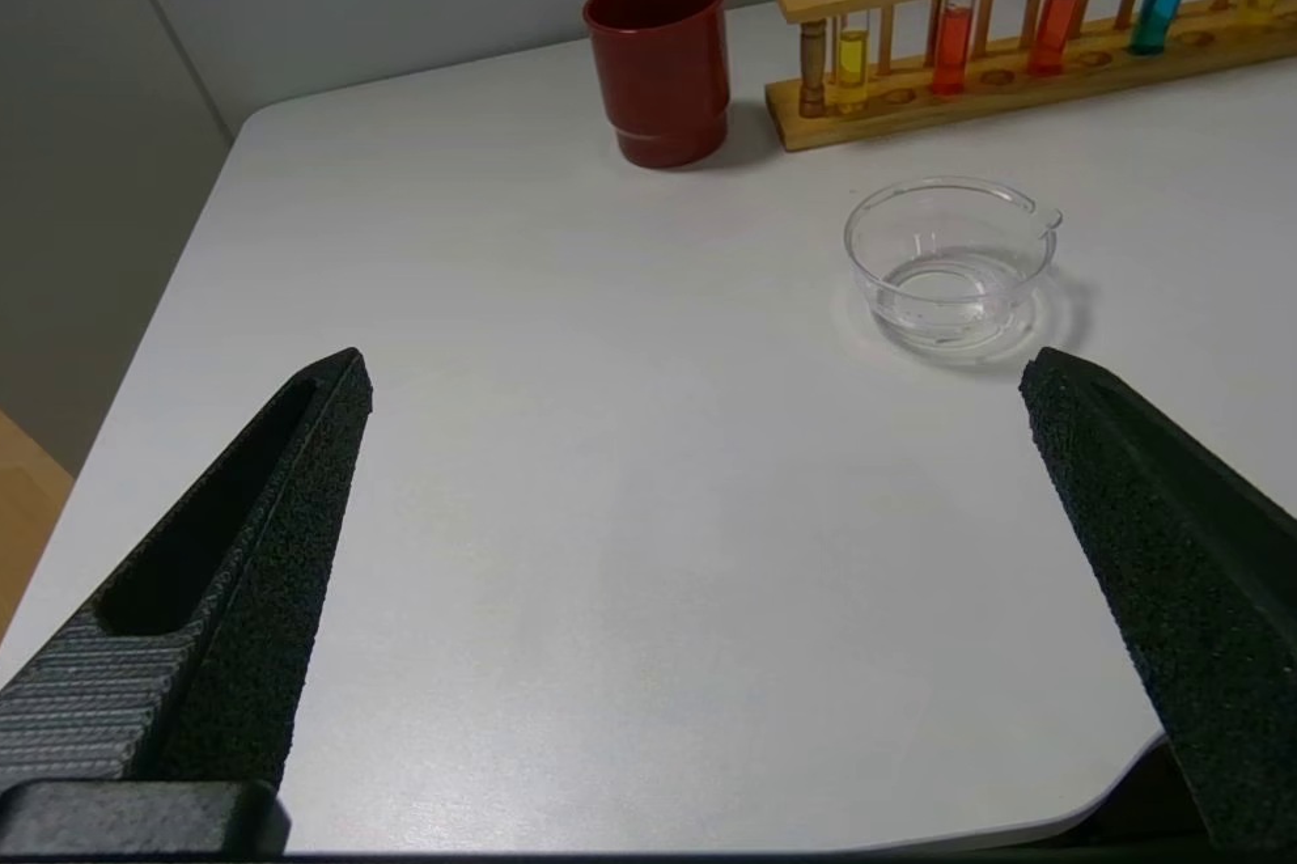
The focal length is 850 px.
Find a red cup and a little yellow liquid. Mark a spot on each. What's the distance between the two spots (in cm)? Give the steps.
Red cup: pixel (648, 55), depth ≈ 45.4 cm
Little yellow liquid: pixel (852, 38), depth ≈ 47.2 cm
Gap across the image ≈ 11.6 cm
Depth gap = 47.2 − 45.4 = 1.8 cm
Straight-line distance = √(gap across the image² + depth gap²) = √(11.6² + 1.8²) = 11.7 cm
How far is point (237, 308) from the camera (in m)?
0.481
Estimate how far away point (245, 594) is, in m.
0.083
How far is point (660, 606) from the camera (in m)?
0.313
